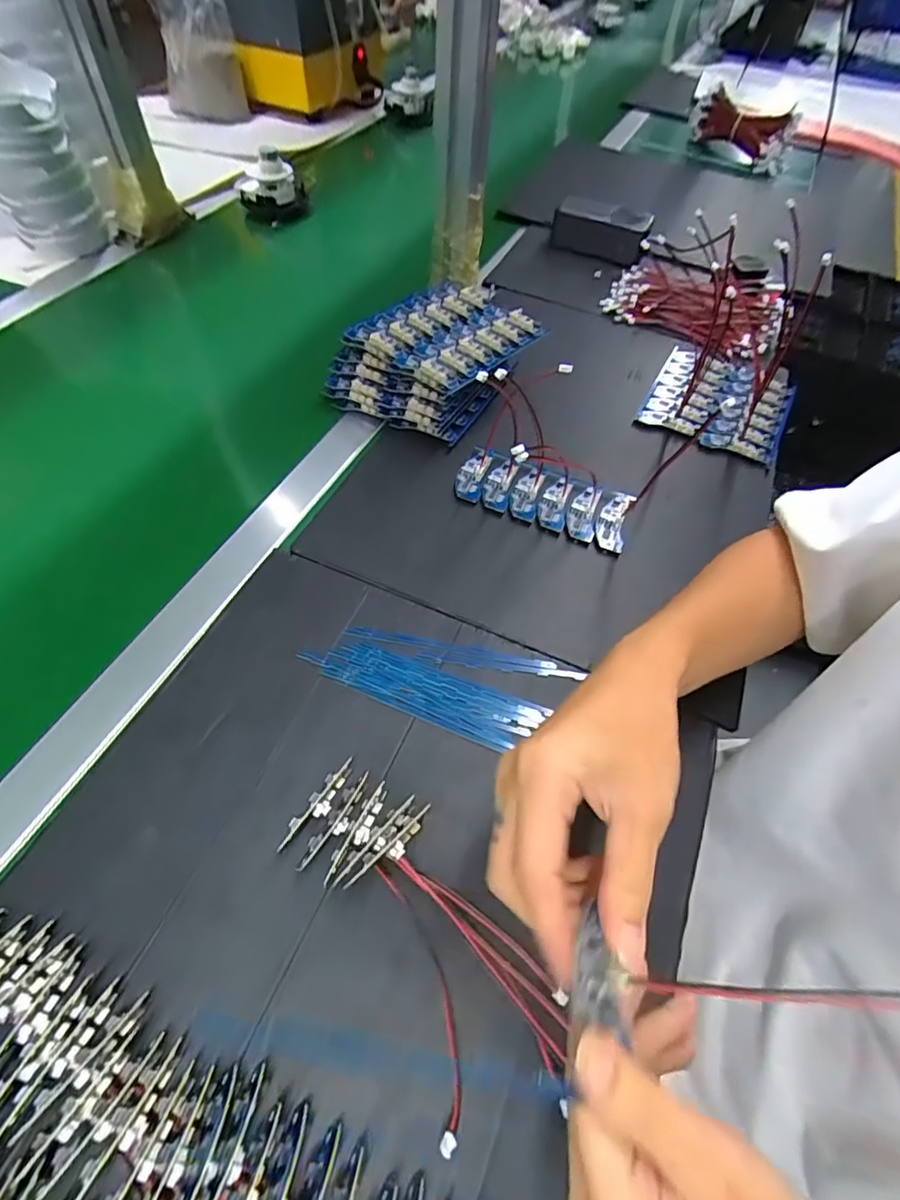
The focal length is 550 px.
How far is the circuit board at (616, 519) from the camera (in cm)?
48.2
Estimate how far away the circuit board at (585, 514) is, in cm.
48.8
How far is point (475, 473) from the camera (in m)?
0.503
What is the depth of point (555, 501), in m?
0.482
